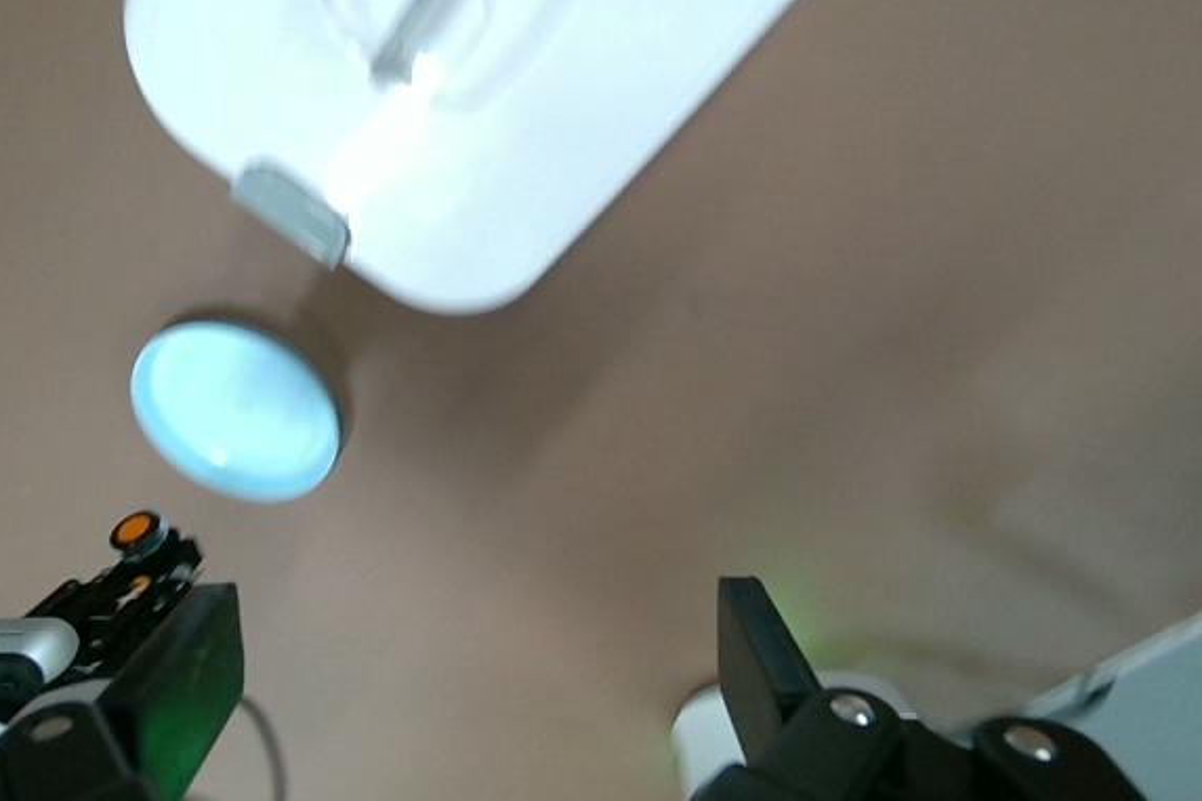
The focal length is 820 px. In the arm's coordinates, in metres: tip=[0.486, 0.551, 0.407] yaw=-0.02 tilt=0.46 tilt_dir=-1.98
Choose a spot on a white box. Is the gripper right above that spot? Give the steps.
White box: pixel (509, 24)
Where the gripper would land: (606, 150)
Gap right in the picture ~ -0.044 m
Gap up in the picture ~ 0.057 m
Picture right, in the arm's axes = (cos(yaw), sin(yaw)) = (cos(-0.02), sin(-0.02)) = (1.000, -0.020)
Picture up, in the arm's axes = (-sin(yaw), cos(yaw)) = (0.020, 1.000)
Move = gap right * picture right + gap up * picture up = -0.044 * (1.000, -0.020) + 0.057 * (0.020, 1.000) = (-0.043, 0.058) m
Target = tip + move = (0.486, 0.551) + (-0.043, 0.058) = (0.443, 0.609) m
Length of the move = sqrt((-0.043)**2 + 0.058**2) = 0.072 m
Lined up (within 0.02 m)? 0.072 >= 0.02, so no
